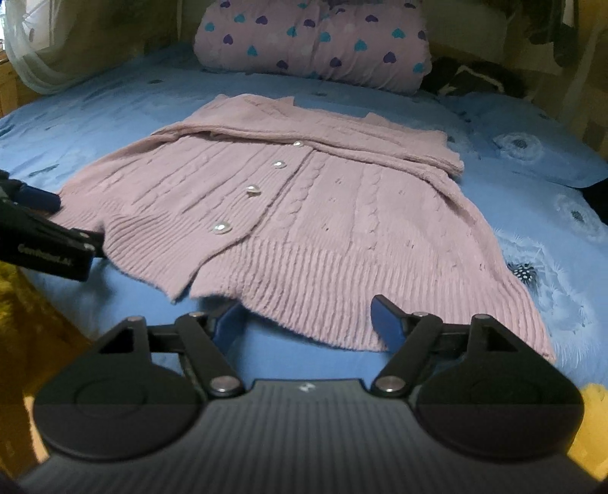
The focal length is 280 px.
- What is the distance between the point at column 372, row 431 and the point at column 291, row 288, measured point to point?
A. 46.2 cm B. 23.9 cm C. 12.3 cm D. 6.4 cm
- C
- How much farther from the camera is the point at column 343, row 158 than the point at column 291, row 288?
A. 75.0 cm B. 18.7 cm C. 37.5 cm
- B
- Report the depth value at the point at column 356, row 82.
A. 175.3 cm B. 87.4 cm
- B
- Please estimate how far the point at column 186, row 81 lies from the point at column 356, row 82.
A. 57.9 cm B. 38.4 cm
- A
